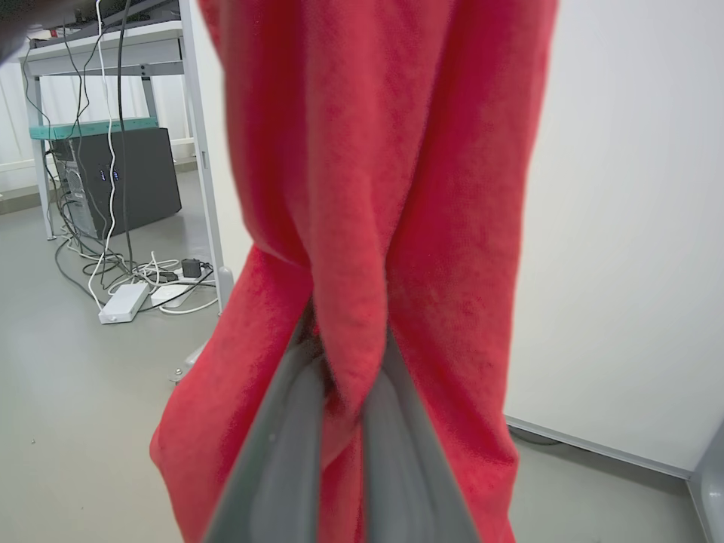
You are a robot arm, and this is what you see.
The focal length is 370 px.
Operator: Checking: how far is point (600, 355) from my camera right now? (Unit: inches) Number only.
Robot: 22.6
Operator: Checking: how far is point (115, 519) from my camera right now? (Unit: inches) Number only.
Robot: 22.4
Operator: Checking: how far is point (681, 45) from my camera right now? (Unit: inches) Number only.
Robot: 15.8
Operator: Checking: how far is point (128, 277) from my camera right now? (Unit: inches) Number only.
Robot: 52.8
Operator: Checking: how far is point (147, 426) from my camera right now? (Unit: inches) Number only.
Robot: 29.1
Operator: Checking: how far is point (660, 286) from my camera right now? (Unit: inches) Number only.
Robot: 19.9
